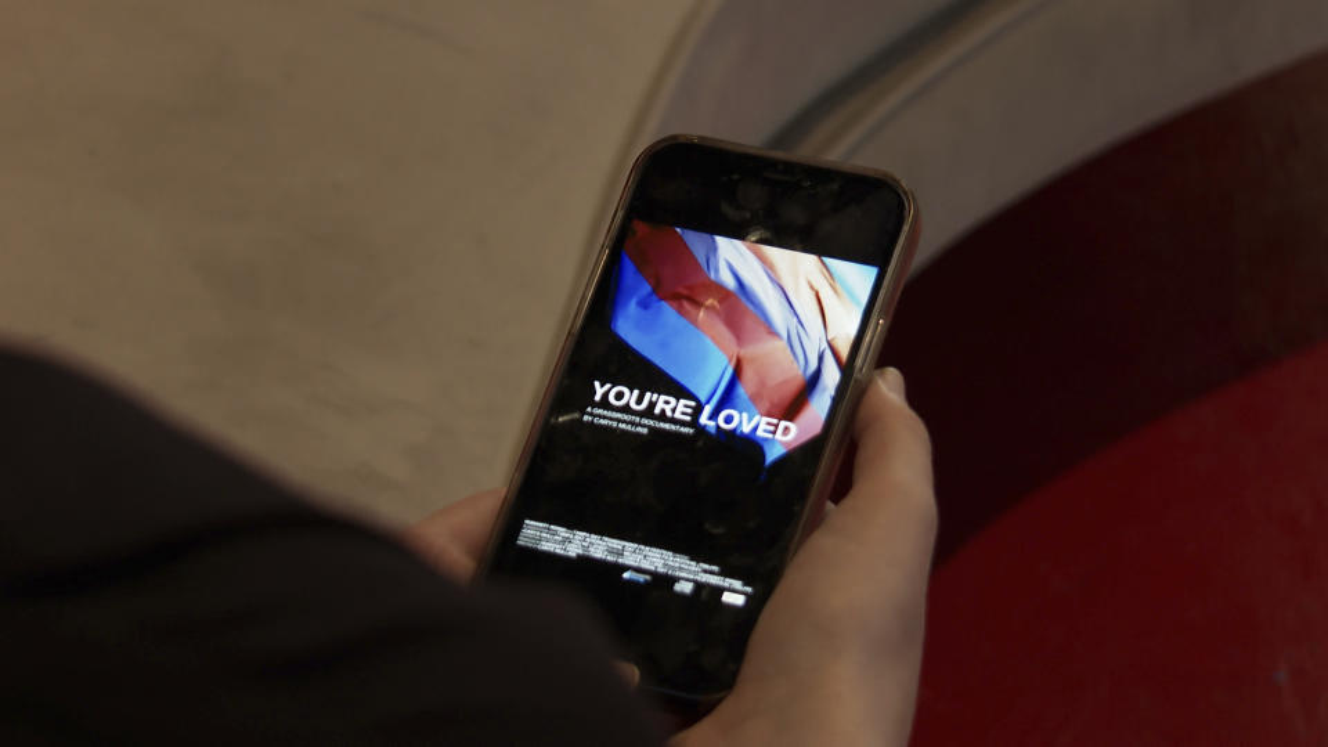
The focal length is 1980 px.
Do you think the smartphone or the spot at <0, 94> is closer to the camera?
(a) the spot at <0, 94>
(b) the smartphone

b

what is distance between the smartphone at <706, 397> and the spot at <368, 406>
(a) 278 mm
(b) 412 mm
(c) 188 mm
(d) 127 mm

d

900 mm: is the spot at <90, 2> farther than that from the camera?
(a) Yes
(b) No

b

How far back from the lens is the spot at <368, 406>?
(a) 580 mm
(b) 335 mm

a

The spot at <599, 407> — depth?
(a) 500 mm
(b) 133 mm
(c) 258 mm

a

